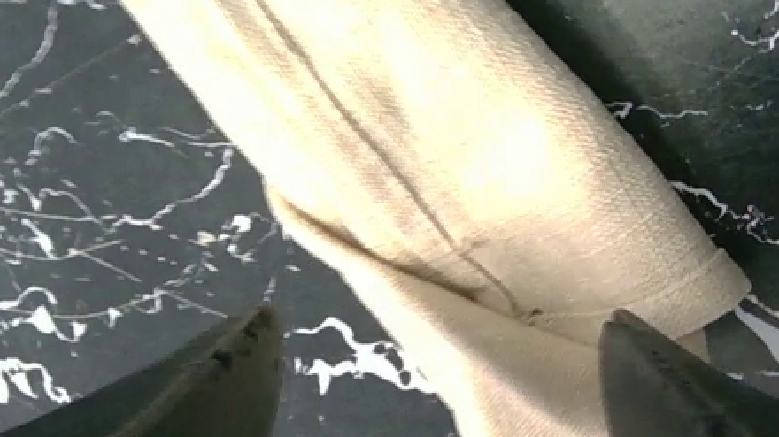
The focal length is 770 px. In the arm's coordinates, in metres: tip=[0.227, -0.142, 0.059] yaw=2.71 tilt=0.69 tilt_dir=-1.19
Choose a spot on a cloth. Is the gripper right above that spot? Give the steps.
Cloth: pixel (466, 186)
Spot straight below the gripper: (516, 253)
Error right in the picture ≈ -0.013 m
Error up in the picture ≈ 0.014 m
Picture right, in the arm's axes = (cos(yaw), sin(yaw)) = (cos(2.71), sin(2.71)) = (-0.908, 0.418)
Picture up, in the arm's axes = (-sin(yaw), cos(yaw)) = (-0.418, -0.908)
Move = error right × picture right + error up × picture up = -0.013 × (-0.908, 0.418) + 0.014 × (-0.418, -0.908) = (0.006, -0.018) m
New position = tip + move = (0.227, -0.142) + (0.006, -0.018) = (0.233, -0.160) m
Distance to move = √(0.006² + (-0.018)²) = 0.019 m
Lined up (within 0.02 m)? 0.019 < 0.02, so yes
